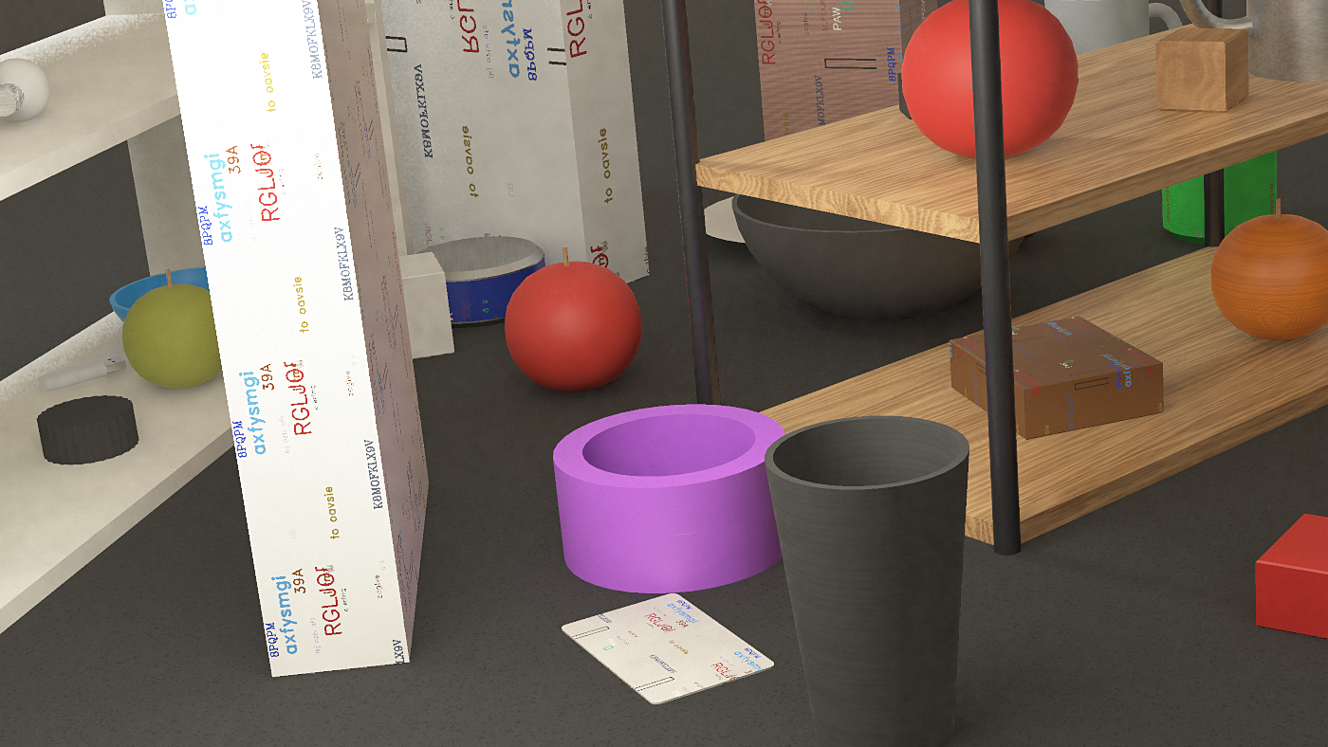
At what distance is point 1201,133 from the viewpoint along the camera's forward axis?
3.329 feet

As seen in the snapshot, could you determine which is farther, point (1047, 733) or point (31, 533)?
point (31, 533)

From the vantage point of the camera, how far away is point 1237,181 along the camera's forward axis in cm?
133.2

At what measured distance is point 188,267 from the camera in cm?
143.1

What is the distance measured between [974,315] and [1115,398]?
222 mm

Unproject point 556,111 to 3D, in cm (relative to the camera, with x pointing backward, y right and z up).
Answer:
(-133.4, -6.5, 15.7)

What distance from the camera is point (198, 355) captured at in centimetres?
120.8

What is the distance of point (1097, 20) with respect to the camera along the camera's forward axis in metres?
1.541

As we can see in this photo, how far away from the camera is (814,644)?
777mm

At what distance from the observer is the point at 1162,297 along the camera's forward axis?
1.230 m

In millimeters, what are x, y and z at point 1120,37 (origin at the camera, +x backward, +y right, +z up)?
(-1546, 317, 234)

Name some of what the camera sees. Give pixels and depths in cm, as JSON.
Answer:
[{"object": "card", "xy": [667, 648], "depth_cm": 88.6}, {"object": "cap", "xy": [87, 429], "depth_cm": 112.4}]

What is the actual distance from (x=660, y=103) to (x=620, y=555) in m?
1.010

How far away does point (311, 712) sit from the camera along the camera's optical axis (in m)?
0.863

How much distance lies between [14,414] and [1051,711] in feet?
2.130

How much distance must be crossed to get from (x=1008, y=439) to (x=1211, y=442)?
147 millimetres

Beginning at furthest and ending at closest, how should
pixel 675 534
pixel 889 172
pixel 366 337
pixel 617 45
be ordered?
pixel 617 45, pixel 889 172, pixel 675 534, pixel 366 337
